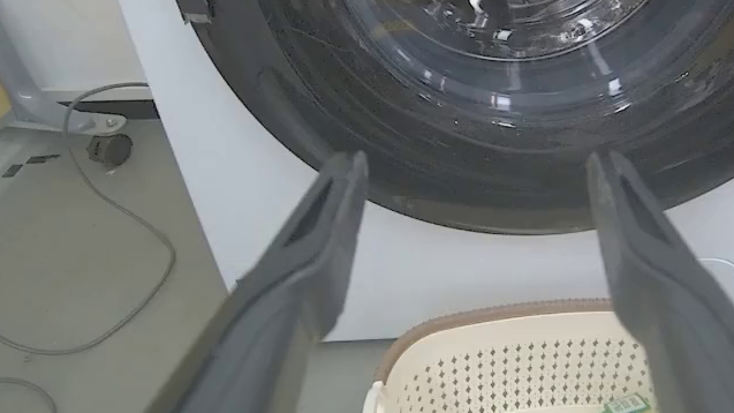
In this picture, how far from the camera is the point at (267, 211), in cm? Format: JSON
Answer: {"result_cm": 54.8}
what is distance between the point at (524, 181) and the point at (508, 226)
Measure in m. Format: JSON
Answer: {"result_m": 0.046}
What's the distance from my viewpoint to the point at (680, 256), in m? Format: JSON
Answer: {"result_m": 0.068}
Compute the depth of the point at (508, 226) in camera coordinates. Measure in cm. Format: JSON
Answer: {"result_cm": 47.0}
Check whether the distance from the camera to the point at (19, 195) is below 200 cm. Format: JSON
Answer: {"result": true}
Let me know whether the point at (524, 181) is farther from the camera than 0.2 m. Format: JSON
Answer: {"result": true}
